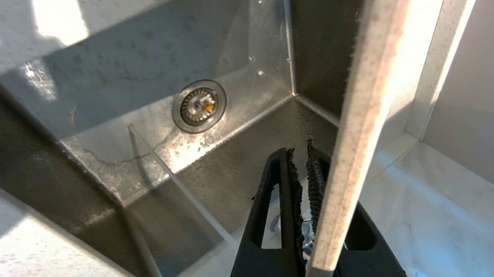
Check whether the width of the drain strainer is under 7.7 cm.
No.
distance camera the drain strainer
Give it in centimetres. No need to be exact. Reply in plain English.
The drain strainer sits 60 cm from the camera.
